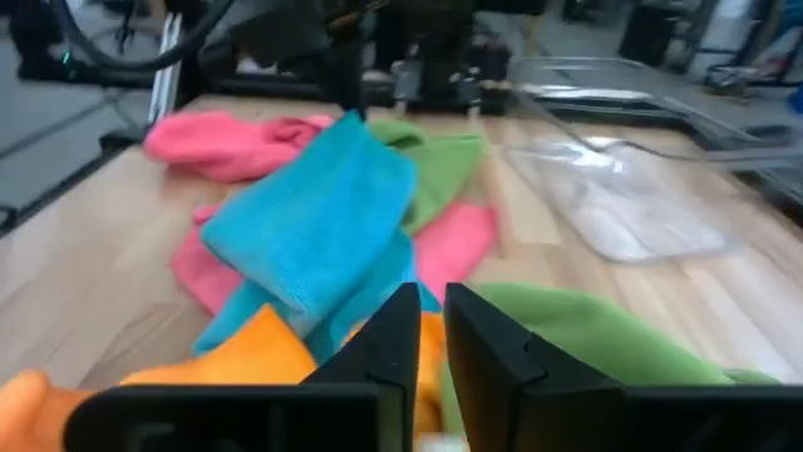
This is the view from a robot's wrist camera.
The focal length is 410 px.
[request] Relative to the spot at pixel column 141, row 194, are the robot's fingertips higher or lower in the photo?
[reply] lower
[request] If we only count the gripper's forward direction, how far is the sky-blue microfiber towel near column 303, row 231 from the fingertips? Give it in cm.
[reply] 15.1 cm
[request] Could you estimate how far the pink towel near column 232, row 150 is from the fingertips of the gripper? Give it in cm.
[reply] 37.2 cm
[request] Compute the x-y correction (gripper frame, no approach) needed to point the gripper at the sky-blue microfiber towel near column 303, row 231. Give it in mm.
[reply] 73 mm to the left and 39 mm down
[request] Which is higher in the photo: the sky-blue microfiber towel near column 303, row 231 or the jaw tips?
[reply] the sky-blue microfiber towel near column 303, row 231
